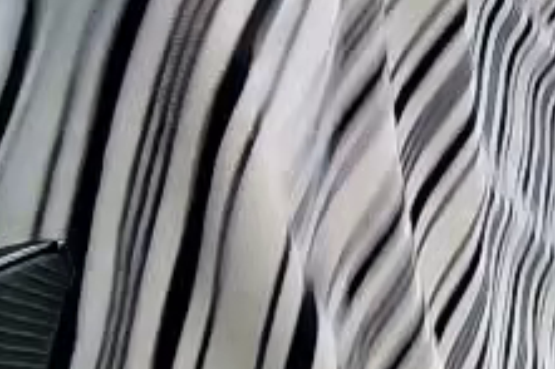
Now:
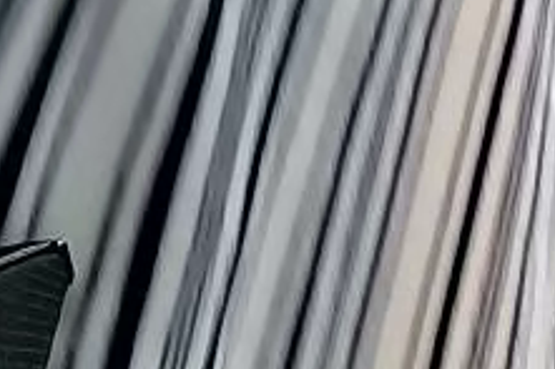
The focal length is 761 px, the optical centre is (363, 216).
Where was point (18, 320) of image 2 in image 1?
on the gripper
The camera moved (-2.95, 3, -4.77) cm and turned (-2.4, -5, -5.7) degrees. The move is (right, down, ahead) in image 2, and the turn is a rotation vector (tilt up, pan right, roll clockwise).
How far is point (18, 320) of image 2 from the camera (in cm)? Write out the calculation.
Same point in image 1: it moves with the camera, so can't triangulate
Depth ≈ 8.6 cm
